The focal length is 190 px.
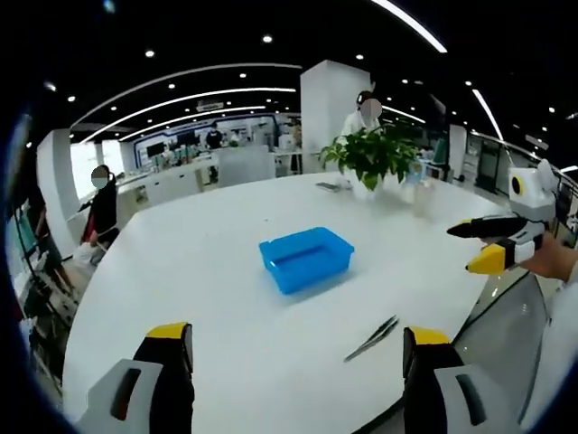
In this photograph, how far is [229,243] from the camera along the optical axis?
0.510 metres

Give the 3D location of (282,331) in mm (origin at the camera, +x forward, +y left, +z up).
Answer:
(278, 28, -154)

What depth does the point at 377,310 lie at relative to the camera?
11.94 inches

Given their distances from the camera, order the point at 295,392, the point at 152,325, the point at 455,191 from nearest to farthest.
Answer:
the point at 295,392, the point at 152,325, the point at 455,191

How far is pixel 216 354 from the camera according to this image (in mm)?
232

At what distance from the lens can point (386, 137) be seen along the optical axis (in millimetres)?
642

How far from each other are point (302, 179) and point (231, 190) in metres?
0.423

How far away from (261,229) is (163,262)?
12.51 inches

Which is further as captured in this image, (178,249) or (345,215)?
(345,215)

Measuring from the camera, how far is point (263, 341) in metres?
0.261

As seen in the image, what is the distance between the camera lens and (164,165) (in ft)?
12.642

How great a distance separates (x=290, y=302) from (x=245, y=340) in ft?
0.358

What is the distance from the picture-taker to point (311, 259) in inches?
17.35

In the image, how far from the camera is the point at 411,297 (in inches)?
12.57

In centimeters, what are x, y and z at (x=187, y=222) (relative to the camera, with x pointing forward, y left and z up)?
(64.6, 43.4, 4.7)

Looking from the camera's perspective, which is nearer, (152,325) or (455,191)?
(152,325)

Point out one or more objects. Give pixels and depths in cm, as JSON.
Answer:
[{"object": "white counter", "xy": [181, 272], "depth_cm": 39.8}, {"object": "blue container", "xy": [305, 259], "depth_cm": 44.1}, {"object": "tweezers", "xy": [372, 338], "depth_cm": 25.4}]

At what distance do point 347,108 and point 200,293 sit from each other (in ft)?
11.035
